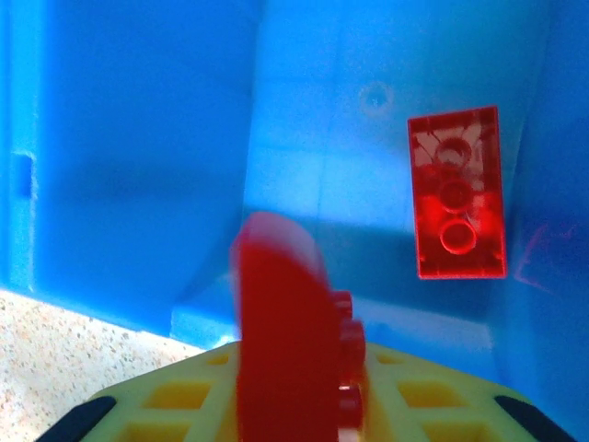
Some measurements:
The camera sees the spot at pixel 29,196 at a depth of 9 centimeters.
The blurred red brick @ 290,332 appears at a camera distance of 7 centimeters.
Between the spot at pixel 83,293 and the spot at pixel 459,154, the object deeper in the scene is the spot at pixel 459,154.
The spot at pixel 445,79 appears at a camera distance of 15 centimeters.
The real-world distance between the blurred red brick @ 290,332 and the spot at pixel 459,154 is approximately 10 centimeters.
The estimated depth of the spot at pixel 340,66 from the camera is 17 centimeters.
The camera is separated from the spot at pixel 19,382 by 28 centimeters.
